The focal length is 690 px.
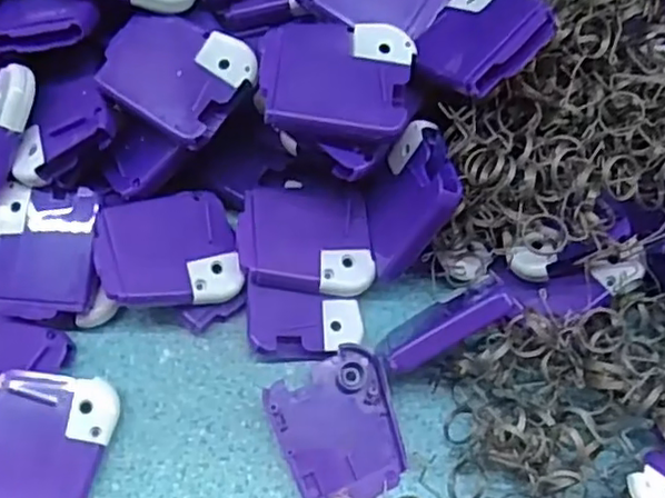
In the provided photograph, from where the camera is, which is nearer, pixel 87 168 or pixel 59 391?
pixel 59 391

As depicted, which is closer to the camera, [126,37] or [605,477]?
[605,477]

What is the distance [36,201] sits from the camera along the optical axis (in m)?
0.318

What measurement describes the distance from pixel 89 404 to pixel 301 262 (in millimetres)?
109

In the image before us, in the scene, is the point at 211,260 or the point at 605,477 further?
the point at 211,260

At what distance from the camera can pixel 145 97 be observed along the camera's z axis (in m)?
0.305

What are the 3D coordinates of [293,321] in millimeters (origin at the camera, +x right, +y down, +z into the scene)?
(-18, 33, 311)

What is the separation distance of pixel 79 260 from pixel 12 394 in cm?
6.3

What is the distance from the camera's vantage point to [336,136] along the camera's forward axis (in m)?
0.286

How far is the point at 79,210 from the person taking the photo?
31.9 centimetres

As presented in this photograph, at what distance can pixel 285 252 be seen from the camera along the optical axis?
0.316m

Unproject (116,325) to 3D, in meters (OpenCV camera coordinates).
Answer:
(-0.103, 0.036, 0.330)

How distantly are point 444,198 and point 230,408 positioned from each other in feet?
0.433

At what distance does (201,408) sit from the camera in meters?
0.310

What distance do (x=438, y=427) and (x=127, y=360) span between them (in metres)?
0.145

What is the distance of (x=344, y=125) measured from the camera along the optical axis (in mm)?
281

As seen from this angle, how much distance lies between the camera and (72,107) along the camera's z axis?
0.312 metres

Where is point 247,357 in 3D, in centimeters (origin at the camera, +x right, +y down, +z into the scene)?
(-3.9, 5.0, 32.2)

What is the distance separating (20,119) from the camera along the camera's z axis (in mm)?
305

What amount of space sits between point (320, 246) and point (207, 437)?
0.098m

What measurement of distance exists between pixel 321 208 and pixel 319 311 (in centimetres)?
4.9
